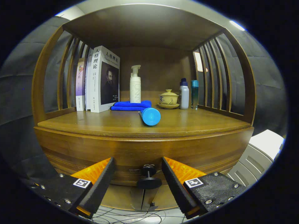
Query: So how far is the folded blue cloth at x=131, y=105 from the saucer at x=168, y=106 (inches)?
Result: It's about 5.5 inches.
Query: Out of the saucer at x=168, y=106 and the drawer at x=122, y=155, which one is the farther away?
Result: The saucer, I'd say.
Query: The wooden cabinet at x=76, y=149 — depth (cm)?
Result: Maybe 12.7 centimeters.
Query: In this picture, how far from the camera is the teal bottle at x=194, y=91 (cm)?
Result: Approximately 41.2 centimeters.
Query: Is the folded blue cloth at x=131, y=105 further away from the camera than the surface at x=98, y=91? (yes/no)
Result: Yes.
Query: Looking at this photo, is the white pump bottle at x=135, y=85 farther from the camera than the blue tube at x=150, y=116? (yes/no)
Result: Yes.
